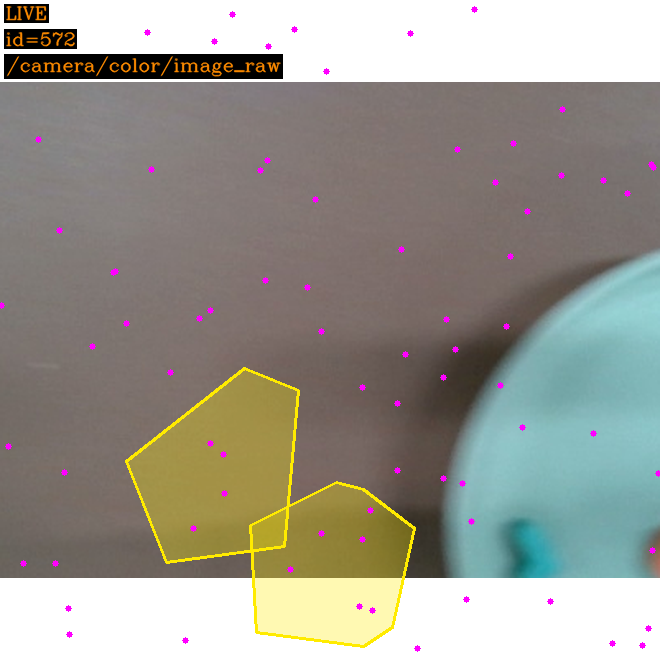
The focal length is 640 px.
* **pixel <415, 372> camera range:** 24.3 cm
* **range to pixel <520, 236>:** 23.8 cm
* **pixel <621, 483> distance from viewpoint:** 24.4 cm
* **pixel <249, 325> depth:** 24.1 cm
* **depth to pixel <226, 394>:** 24.4 cm
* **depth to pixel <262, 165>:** 23.5 cm
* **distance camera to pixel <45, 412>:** 24.4 cm
